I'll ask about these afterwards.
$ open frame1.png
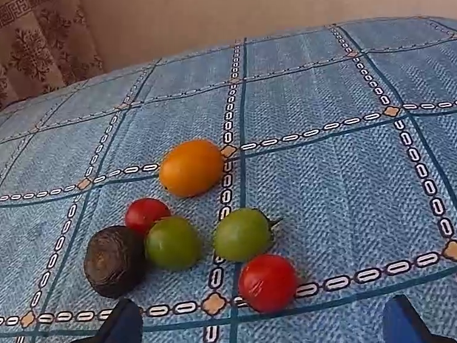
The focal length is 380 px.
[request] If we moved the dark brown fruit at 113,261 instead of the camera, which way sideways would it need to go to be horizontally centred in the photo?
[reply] Right
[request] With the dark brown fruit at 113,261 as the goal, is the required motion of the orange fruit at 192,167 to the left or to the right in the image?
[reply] Left
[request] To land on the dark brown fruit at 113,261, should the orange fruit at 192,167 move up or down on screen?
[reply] Down
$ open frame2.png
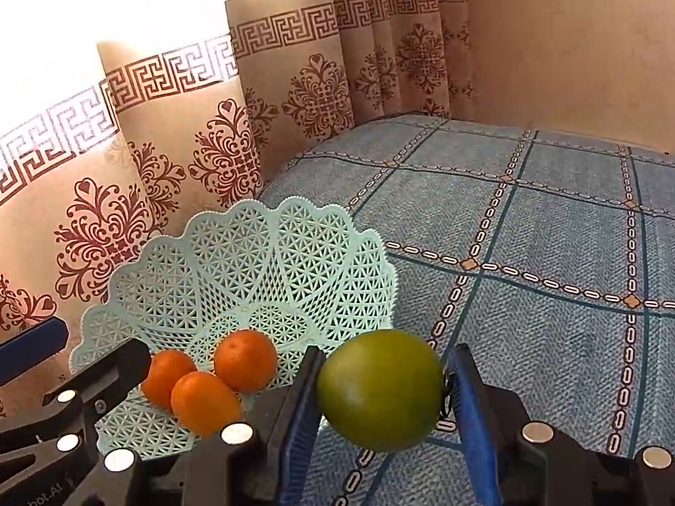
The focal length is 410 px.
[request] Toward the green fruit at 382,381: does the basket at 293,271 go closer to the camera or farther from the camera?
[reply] Closer
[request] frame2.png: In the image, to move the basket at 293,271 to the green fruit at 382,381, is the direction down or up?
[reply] Down
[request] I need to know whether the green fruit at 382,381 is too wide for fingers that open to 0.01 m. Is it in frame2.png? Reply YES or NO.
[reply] YES
